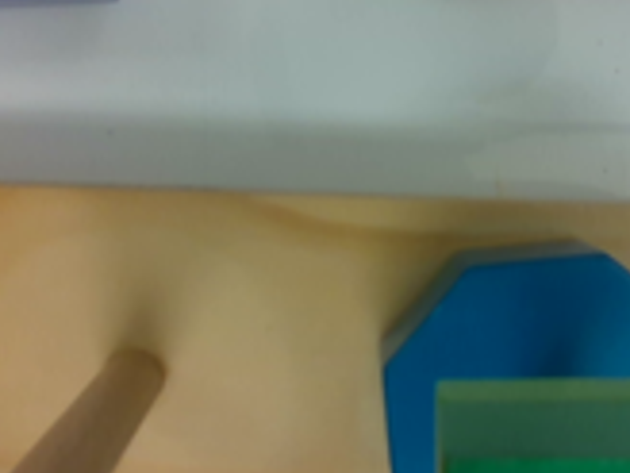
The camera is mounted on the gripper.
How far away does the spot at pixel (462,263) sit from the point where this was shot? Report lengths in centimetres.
25.7cm.

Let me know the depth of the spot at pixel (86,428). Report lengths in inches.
8.7in.

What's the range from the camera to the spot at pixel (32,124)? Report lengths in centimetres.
29.1cm.

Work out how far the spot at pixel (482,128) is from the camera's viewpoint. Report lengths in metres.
0.288m.

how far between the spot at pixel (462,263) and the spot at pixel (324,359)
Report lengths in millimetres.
42mm.

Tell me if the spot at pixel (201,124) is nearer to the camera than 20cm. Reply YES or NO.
NO.

